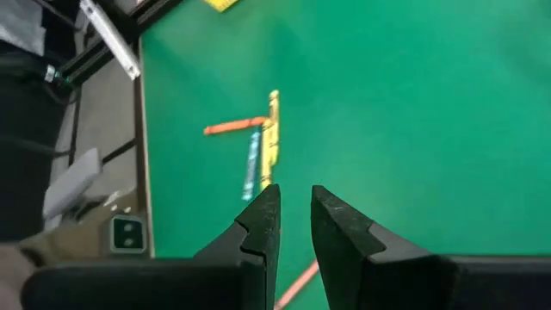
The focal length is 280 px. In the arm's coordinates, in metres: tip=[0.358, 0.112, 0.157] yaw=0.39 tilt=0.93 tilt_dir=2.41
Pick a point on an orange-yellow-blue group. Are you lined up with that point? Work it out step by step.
Orange-yellow-blue group: at (266, 141)
Where the gripper would land if lowered vertically: (381, 245)
Gap right in the image ≈ -0.102 m
Gap up in the image ≈ 0.115 m
Image right, in the arm's axes = (cos(yaw), sin(yaw)) = (cos(0.39), sin(0.39)) = (0.925, 0.380)
Image up, in the arm's axes = (-sin(yaw), cos(yaw)) = (-0.380, 0.925)
Move = gap right × image right + gap up × image up = -0.102 × (0.925, 0.380) + 0.115 × (-0.380, 0.925) = (-0.138, 0.068) m
New position = tip + move = (0.358, 0.112) + (-0.138, 0.068) = (0.220, 0.180) m
Distance to move = √((-0.138)² + 0.068²) = 0.154 m
Lined up (within 0.02 m)? 0.154 ≥ 0.02, so no
